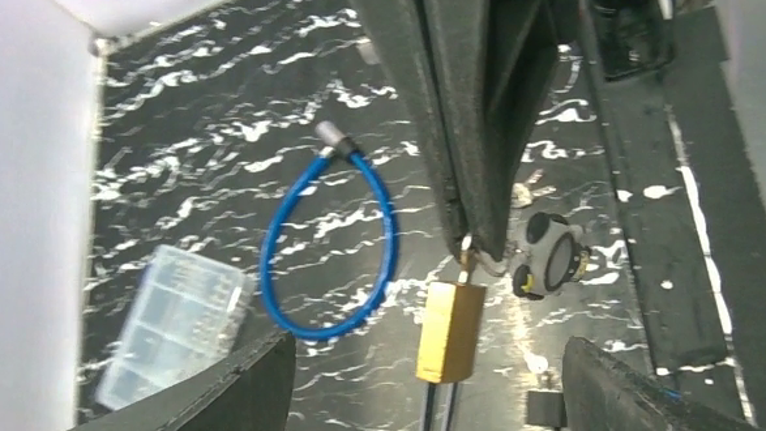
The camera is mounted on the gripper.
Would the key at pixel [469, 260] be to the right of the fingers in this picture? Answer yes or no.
yes
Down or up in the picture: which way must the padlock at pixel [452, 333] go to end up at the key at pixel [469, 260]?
up
